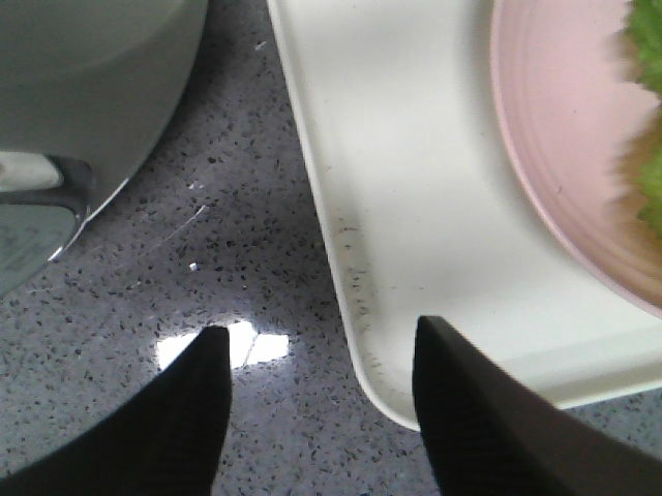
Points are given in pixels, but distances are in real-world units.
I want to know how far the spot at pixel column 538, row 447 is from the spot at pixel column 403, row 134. 5.8 inches
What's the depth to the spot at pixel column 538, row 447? 2.7 inches or so.
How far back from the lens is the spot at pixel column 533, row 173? I'd estimate 7.7 inches.
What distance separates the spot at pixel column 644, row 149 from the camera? 7.9 inches.
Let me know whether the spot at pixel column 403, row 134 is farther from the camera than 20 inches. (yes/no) No.
